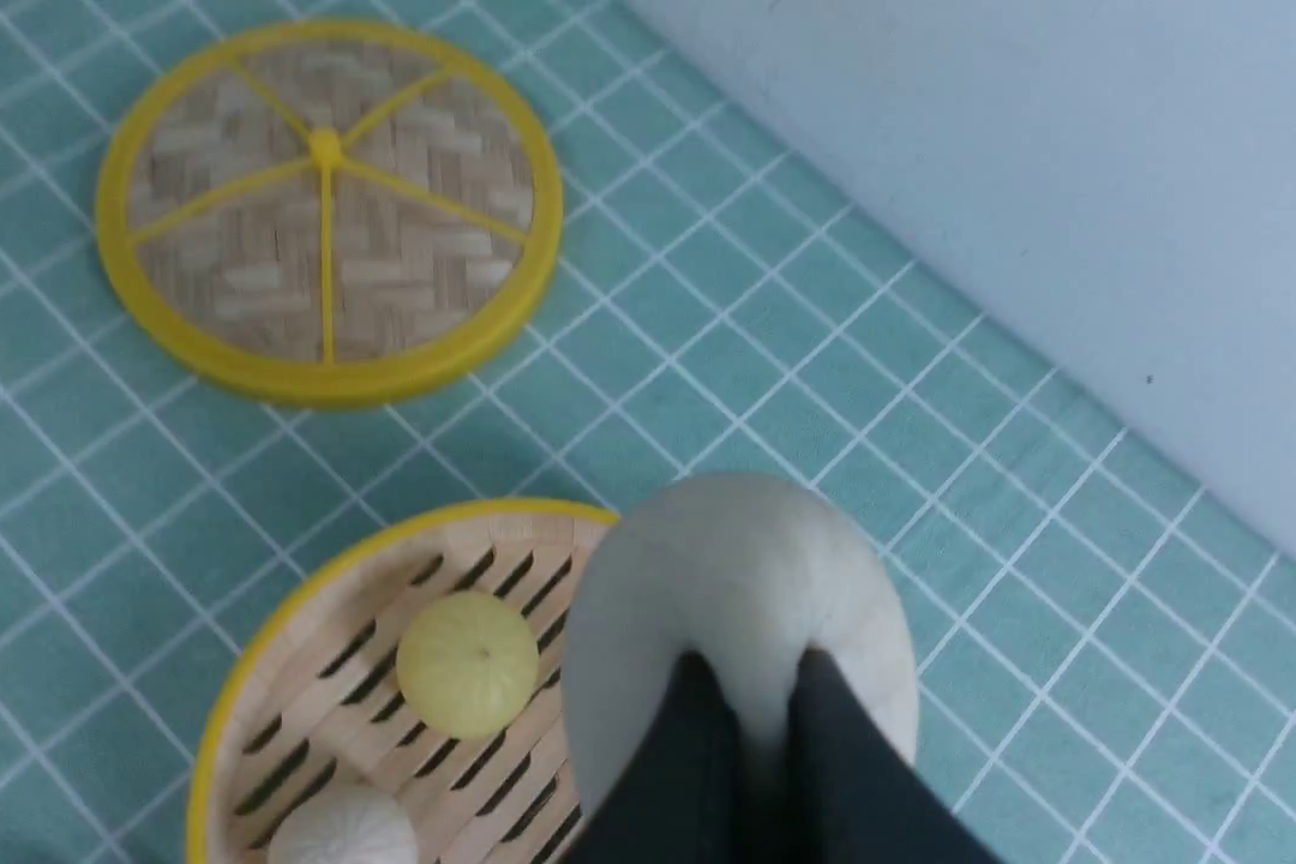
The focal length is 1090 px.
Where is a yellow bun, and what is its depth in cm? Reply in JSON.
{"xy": [469, 652], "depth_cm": 42.2}
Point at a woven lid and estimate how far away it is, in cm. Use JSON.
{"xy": [330, 190], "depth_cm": 53.8}
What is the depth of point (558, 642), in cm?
46.5
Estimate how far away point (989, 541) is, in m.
0.542
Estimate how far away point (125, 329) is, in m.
0.535
